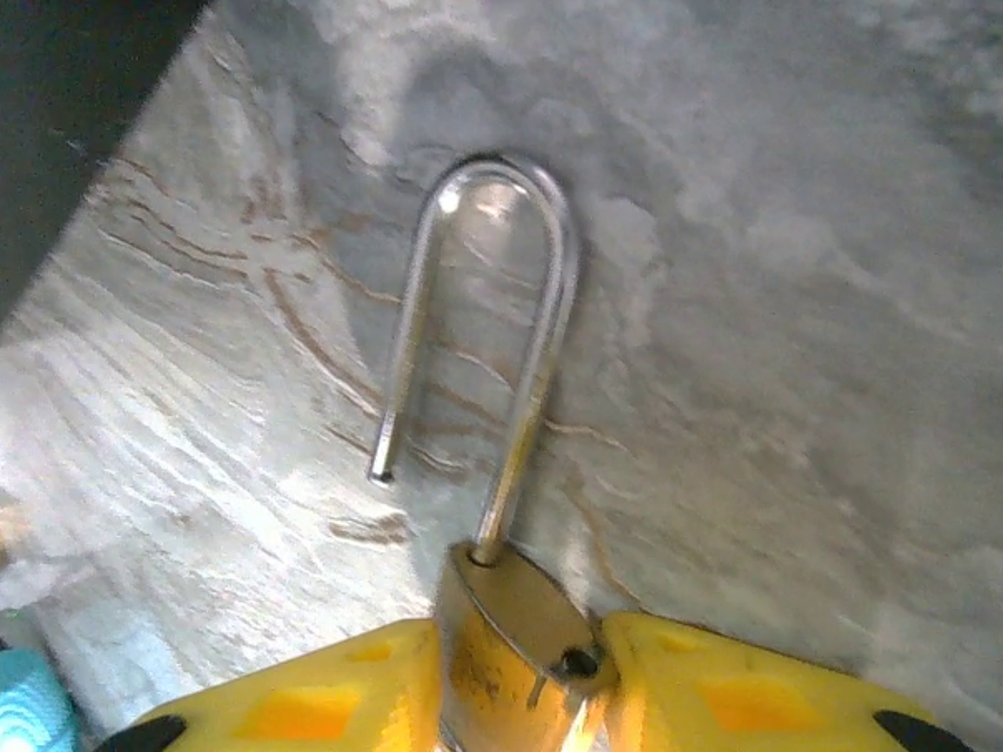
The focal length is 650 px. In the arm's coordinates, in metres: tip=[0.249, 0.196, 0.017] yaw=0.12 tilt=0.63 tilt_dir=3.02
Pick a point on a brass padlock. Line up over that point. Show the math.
Brass padlock: pixel (506, 666)
Where the gripper would land: (532, 645)
Error right in the image ≈ 0.002 m
Error up in the image ≈ 0.004 m
Image right, in the arm's axes = (cos(yaw), sin(yaw)) = (cos(0.12), sin(0.12)) = (0.993, 0.120)
Image up, in the arm's axes = (-sin(yaw), cos(yaw)) = (-0.120, 0.993)
Move = error right × image right + error up × image up = 0.002 × (0.993, 0.120) + 0.004 × (-0.120, 0.993) = (0.002, 0.004) m
New position = tip + move = (0.249, 0.196) + (0.002, 0.004) = (0.251, 0.200) m
Length of the move = √(0.002² + 0.004²) = 0.004 m
Lined up to begin with (within 0.02 m)? 0.004 < 0.02, so yes
